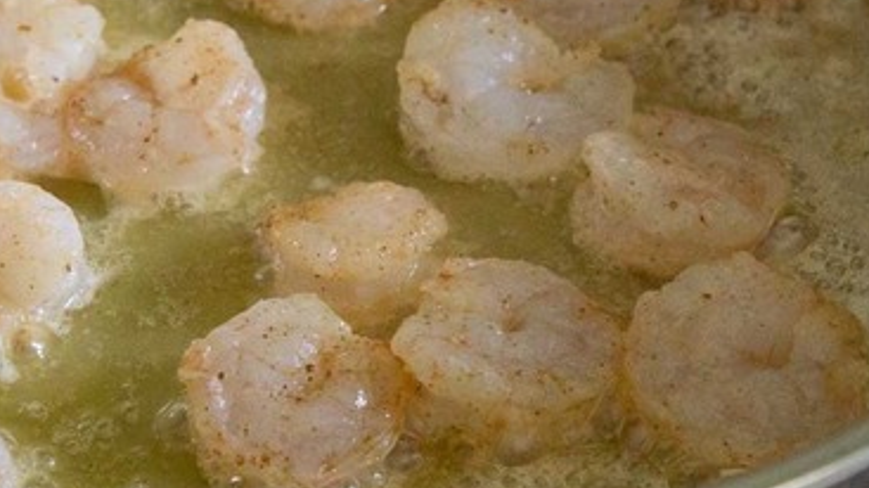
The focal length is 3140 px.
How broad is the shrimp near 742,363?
4 cm
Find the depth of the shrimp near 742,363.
50 cm
